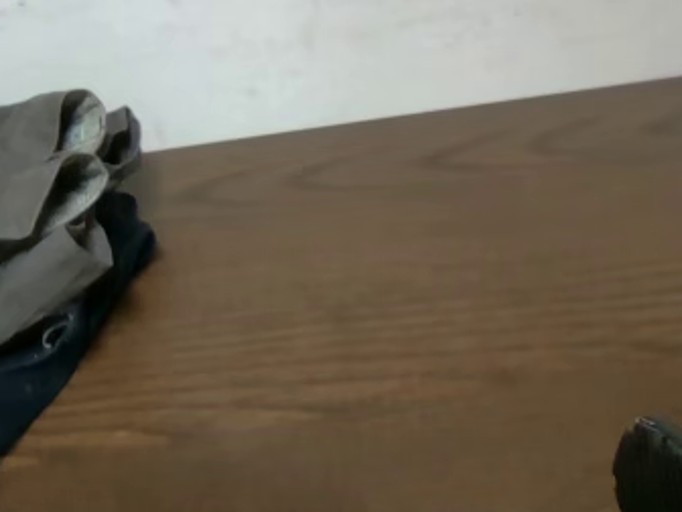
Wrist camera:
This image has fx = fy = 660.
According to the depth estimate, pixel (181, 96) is 58 centimetres from the camera.
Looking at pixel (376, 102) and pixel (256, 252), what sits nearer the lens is pixel (256, 252).
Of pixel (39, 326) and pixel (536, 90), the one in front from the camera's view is pixel (39, 326).
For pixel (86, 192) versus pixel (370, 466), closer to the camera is pixel (370, 466).
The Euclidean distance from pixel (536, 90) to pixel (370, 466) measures 46 centimetres.
